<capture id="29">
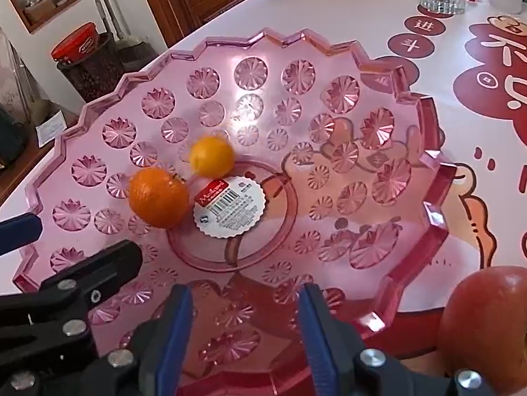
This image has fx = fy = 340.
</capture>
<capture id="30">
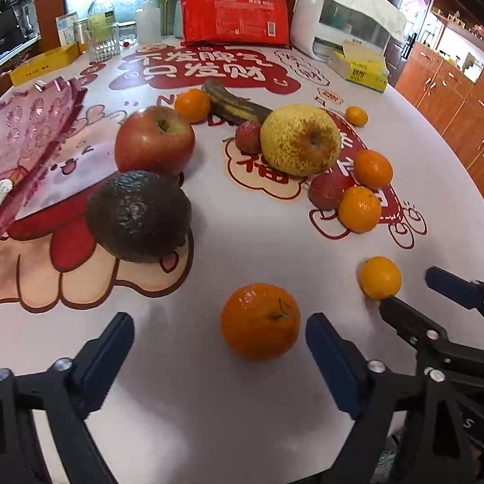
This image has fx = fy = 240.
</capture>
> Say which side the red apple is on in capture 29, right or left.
right
